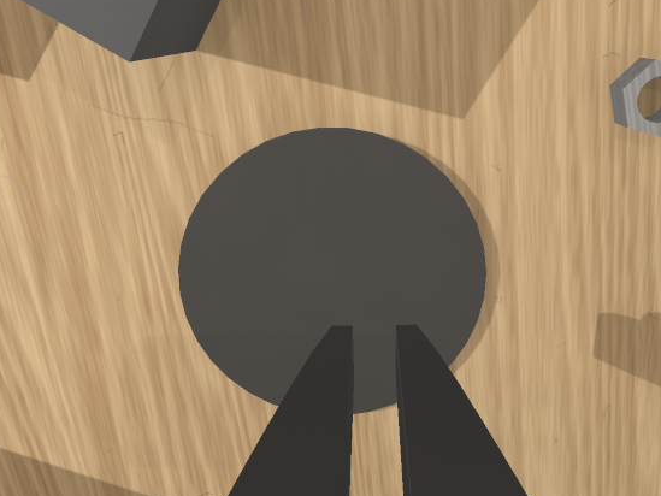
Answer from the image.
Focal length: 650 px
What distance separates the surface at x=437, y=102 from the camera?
The depth is 18.8 centimetres.

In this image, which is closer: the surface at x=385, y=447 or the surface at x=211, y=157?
The surface at x=211, y=157 is nearer.

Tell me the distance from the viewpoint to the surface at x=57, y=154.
I'd say 19.6 centimetres.

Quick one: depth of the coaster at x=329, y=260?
20.0 centimetres or so.

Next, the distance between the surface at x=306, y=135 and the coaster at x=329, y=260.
I'd say 3.9 centimetres.

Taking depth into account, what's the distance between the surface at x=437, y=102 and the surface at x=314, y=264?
That's roughly 6.1 centimetres.

